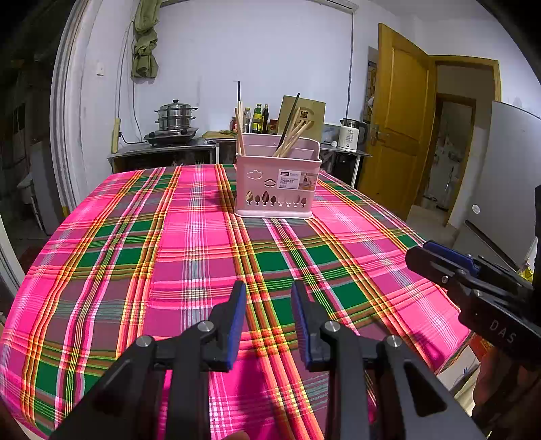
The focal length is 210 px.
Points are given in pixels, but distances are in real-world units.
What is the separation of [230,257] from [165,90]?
1.69 meters

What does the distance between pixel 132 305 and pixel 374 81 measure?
2227mm

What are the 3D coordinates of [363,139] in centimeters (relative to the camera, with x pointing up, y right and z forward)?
(68.2, 70.0, 129.8)

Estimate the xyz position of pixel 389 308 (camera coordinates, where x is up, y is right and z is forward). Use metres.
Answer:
(-0.091, 0.148, 0.208)

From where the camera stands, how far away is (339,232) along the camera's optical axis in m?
0.35

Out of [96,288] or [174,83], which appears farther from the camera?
[174,83]

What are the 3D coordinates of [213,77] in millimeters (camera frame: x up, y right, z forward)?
(1218, -428, 1263)

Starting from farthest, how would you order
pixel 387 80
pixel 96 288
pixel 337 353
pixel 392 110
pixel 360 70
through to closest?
pixel 360 70 → pixel 392 110 → pixel 387 80 → pixel 96 288 → pixel 337 353

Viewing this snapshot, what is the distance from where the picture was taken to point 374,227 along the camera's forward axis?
1.247 ft

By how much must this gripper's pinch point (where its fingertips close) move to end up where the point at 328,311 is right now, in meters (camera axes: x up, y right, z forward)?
(-0.050, 0.066, 0.075)

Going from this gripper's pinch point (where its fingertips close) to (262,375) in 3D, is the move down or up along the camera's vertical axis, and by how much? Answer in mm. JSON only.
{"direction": "down", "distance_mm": 82}

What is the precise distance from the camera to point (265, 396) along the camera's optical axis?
0.12 m

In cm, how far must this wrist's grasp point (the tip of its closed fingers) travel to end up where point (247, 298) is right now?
9.3

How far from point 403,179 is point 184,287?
2076mm

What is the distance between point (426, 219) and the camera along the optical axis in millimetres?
2348

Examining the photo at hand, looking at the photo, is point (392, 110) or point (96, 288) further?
point (392, 110)

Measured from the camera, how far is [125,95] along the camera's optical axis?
3.194ft

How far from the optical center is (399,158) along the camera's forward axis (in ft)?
4.92

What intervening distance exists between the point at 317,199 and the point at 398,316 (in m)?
0.33

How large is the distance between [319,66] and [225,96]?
84.7 centimetres

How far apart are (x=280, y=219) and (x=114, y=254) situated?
27.9 cm

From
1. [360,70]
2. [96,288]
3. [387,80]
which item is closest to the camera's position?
[96,288]

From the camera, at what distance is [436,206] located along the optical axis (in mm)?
2917

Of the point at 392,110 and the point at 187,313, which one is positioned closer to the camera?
the point at 187,313

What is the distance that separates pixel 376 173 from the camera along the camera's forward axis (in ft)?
4.99

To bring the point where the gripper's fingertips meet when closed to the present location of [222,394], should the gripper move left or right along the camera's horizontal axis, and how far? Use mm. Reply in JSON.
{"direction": "left", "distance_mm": 35}

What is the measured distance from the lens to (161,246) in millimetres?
271
